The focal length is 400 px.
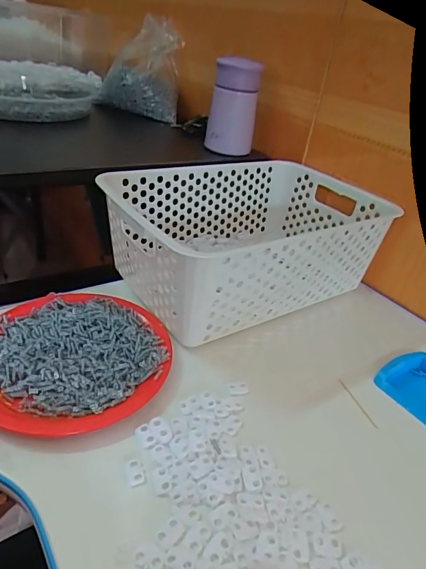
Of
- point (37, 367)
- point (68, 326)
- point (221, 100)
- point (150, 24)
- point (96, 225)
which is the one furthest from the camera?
point (96, 225)

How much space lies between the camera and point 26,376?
322 mm

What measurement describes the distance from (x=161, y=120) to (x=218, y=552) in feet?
2.201

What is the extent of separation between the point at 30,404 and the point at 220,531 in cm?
16.9

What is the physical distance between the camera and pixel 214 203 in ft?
1.757

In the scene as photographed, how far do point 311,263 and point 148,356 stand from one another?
184 millimetres

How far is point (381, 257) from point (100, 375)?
1.194 feet

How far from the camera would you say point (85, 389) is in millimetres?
321

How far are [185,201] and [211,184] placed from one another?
0.042 metres

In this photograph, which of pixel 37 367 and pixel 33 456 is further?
pixel 37 367

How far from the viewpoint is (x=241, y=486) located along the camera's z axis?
0.271 m

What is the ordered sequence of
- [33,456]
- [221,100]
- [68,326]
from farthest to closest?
1. [221,100]
2. [68,326]
3. [33,456]

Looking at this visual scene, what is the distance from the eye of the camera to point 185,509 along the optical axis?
256 millimetres

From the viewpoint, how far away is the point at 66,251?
81.18 inches

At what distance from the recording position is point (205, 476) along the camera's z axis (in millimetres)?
273

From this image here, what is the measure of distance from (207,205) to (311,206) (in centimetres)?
14.7

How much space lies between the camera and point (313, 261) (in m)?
0.399

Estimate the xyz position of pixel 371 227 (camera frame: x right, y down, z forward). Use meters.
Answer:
(0.169, -0.061, 0.424)

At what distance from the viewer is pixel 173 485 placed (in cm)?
26.8

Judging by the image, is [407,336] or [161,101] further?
[161,101]

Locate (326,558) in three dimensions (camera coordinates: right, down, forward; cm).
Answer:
(6.9, 16.6, 24.1)

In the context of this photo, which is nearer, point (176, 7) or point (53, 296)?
point (53, 296)

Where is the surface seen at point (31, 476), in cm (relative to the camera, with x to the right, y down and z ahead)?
(-12.0, 12.7, 26.4)
